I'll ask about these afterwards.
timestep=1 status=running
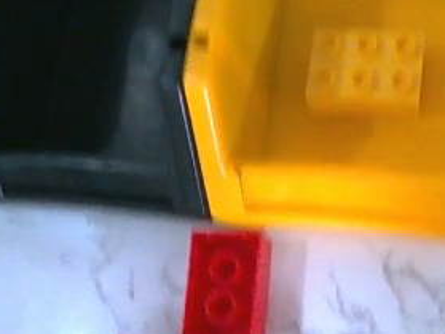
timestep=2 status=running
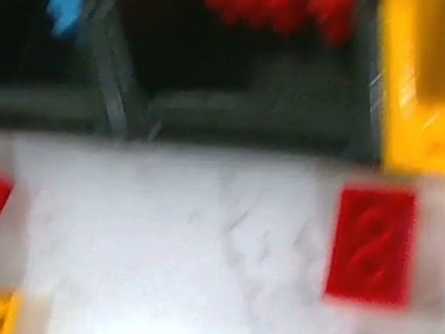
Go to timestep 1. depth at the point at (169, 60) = 23 centimetres
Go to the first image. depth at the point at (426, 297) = 25 centimetres
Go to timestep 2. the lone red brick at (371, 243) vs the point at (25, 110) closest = the lone red brick at (371, 243)
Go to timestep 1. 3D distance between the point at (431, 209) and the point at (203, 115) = 9 centimetres
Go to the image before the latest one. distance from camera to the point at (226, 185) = 25 centimetres
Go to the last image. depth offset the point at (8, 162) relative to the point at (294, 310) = 9 centimetres
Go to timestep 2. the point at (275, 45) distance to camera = 32 centimetres
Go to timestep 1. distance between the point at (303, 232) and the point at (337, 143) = 4 centimetres
